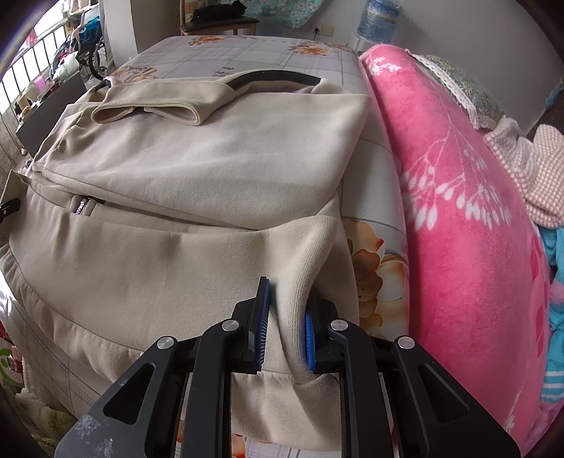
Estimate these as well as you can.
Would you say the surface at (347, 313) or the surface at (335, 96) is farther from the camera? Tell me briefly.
That's the surface at (335, 96).
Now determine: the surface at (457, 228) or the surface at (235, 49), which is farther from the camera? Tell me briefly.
The surface at (235, 49), by depth.
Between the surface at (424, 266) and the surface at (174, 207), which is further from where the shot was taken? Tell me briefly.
The surface at (424, 266) lies farther out.
